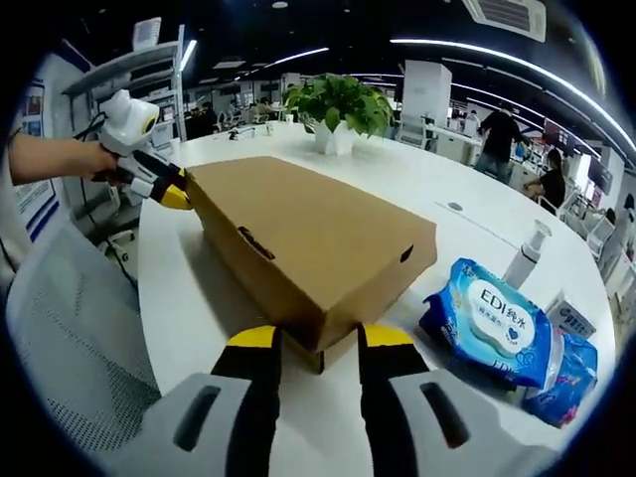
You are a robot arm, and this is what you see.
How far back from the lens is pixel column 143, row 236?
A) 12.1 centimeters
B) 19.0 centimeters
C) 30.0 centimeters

C)

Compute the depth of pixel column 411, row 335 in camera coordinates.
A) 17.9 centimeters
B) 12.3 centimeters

A)

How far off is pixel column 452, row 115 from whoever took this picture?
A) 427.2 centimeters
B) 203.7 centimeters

A)

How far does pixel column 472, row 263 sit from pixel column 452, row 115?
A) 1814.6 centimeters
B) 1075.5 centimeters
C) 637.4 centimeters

C)

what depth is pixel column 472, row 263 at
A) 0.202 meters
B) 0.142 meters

A)

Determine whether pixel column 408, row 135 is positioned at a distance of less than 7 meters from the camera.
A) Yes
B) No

A)

